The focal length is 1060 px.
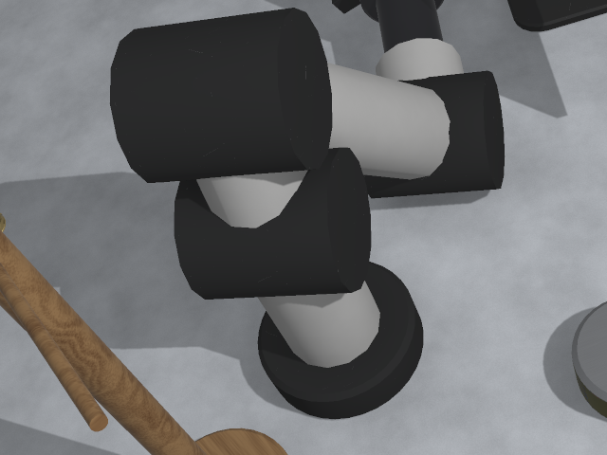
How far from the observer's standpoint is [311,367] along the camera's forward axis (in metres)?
0.752

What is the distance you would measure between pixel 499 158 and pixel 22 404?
426 millimetres

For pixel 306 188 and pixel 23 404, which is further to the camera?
pixel 23 404

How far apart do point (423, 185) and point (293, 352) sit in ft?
0.522

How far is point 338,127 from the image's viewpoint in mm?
648

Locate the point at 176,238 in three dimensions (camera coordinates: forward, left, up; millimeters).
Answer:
(647, 77, -7)

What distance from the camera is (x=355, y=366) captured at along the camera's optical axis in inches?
29.17

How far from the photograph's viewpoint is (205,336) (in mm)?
842

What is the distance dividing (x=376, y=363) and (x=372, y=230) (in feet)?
0.483

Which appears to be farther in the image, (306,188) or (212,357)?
(212,357)

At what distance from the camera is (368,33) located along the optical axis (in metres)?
0.990

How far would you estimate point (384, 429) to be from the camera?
0.744 meters

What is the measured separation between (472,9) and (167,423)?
51.0 centimetres

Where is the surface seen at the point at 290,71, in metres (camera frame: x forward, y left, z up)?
(0.571, 0.007, 0.084)

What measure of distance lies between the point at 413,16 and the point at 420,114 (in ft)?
0.502

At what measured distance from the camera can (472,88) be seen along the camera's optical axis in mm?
772

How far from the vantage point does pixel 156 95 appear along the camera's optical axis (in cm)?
57.5

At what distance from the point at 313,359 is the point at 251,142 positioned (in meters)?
0.225

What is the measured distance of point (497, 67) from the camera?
0.913m

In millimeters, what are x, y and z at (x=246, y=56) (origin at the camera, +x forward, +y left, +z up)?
(560, 30, 90)
